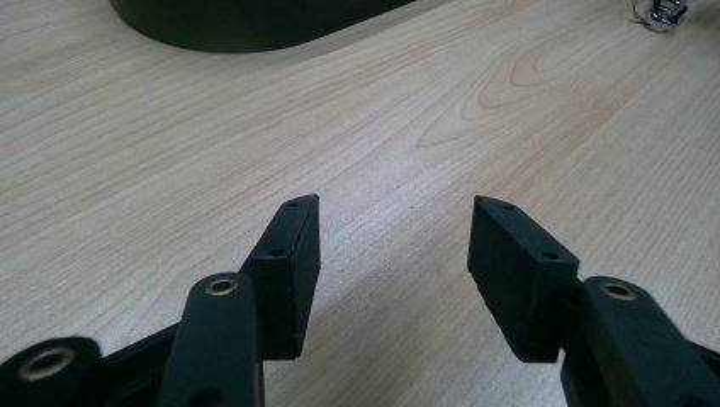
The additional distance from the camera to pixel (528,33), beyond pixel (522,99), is 0.04 m.
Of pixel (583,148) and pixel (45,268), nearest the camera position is pixel (45,268).
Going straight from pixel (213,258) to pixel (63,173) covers 0.07 m.
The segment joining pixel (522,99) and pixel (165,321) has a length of 0.19 m.
